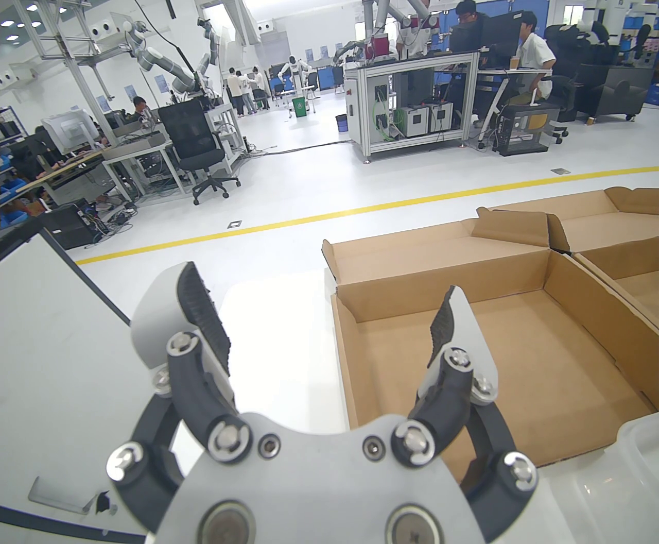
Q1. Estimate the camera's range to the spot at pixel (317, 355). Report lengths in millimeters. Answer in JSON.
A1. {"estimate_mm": 349}

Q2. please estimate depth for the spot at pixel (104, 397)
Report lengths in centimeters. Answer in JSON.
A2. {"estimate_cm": 41}

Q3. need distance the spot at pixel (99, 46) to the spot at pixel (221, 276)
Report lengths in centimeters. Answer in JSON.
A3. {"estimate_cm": 410}

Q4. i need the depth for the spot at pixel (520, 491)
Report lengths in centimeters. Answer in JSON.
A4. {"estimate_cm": 6}

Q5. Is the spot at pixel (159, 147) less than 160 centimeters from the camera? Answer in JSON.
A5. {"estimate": false}

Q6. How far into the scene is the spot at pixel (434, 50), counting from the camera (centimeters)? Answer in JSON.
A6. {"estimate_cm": 262}

